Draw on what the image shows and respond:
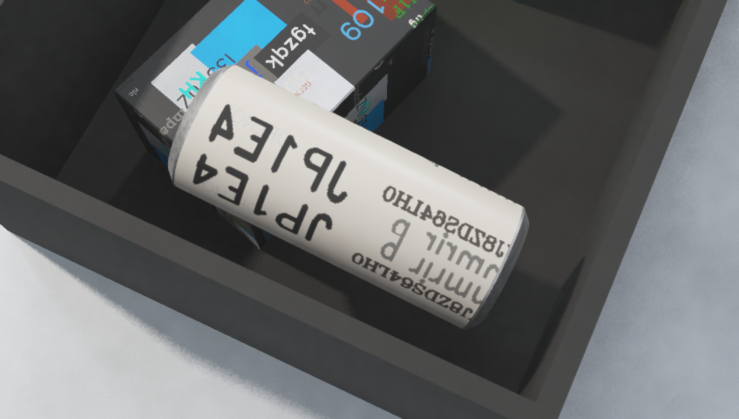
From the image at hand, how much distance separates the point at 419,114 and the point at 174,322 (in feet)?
0.51

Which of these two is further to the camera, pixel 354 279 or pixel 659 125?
pixel 354 279

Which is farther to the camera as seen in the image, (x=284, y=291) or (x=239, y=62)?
(x=239, y=62)

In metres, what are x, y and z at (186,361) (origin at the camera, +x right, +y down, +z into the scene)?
(-0.084, 0.070, 0.454)

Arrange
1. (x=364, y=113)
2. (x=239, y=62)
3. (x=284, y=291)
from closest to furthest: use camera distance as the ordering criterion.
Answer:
(x=284, y=291) → (x=239, y=62) → (x=364, y=113)

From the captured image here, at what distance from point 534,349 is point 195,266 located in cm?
17.9

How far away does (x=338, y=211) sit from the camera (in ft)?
1.19

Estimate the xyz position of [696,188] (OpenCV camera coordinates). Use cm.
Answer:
(15.9, -1.0, 47.9)

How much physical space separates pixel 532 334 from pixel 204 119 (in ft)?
0.61

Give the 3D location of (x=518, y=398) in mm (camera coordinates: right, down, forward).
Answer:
(50, 63, 328)

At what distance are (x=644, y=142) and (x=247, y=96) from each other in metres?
0.15

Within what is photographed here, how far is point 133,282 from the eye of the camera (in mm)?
439

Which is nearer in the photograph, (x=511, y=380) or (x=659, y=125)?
(x=659, y=125)

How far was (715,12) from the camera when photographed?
1.231ft

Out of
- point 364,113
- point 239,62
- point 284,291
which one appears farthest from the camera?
point 364,113

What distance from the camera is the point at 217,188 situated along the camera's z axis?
370mm

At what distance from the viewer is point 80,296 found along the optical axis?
46.5 centimetres

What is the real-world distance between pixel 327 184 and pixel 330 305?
11.2 cm

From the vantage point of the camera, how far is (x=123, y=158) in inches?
19.08

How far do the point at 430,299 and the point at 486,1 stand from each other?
8.02 inches

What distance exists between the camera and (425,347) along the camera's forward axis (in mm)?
452

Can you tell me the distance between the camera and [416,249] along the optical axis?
36.1cm

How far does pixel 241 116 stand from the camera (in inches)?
14.30
